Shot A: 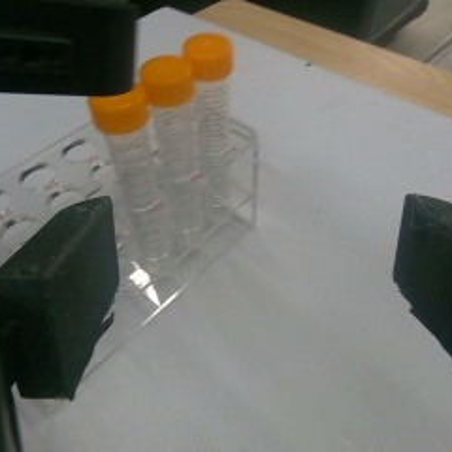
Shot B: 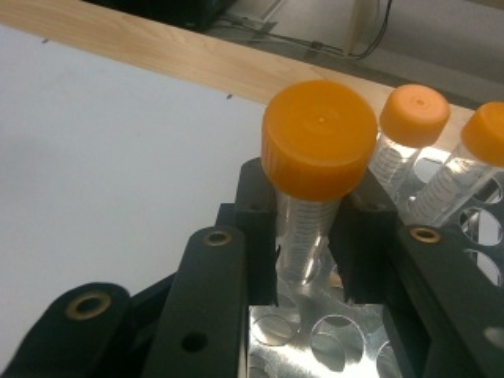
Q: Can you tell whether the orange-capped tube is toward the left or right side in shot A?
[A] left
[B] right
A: [A]
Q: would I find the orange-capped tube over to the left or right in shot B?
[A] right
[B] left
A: [A]
